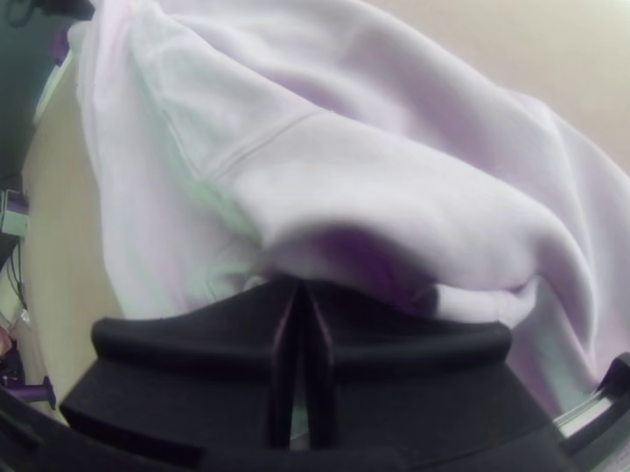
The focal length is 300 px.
**closer to camera: the point at (64, 307) or the point at (515, 51)? Use a full sentence.**
The point at (64, 307) and the point at (515, 51) differ in depth, and the closer of them is the point at (515, 51).

**How far from the camera would you say the point at (374, 52) is, in cm? Use a full sentence.**
The z-distance from the camera to the point at (374, 52) is 9.1 cm.

**Could you estimate how far the point at (262, 50) is from the camera, in cm? Use a full sentence.**
Along the camera's viewing axis, the point at (262, 50) is 11.6 cm out.

**Q: distance between the point at (515, 51) and the point at (374, 52), in cm? Use a full sentence.**
A string stretched from the point at (515, 51) to the point at (374, 52) would measure 6.9 cm.

**Do you think the point at (336, 41) or the point at (93, 240) is closer to the camera? Use a full sentence.**
Looking at the point at (336, 41) and the point at (93, 240), the camera sits closer to the point at (336, 41).

**What's the distance from my viewpoint to the point at (76, 264), in cm? Use a full sentence.**
Relative to the camera, the point at (76, 264) sits at a depth of 22.9 cm.

**Measure the point at (64, 307) to the point at (336, 41), straight line. (in cm) Use a full sentence.**
The point at (336, 41) lies at a distance from the point at (64, 307) of about 36.1 cm.

**From the point at (262, 50), how far is the point at (76, 264), in cm? Use a full sentence.**
distance from the point at (262, 50) to the point at (76, 264) is roughly 26.8 cm

